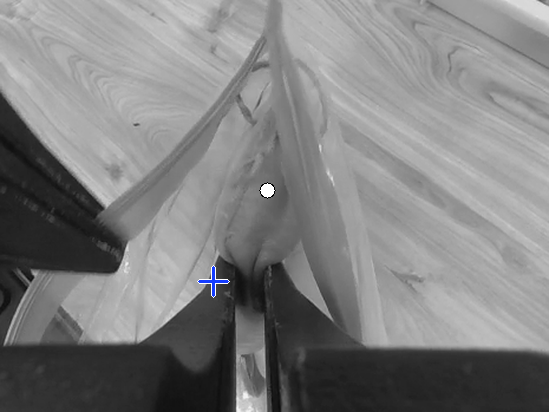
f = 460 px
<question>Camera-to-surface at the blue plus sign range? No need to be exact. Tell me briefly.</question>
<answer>Somewhere near 118 mm.</answer>
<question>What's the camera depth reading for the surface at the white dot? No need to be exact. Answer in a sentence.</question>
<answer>I'd say 120 mm.</answer>
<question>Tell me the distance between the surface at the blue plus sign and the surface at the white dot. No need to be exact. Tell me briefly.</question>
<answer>Around 27 mm.</answer>
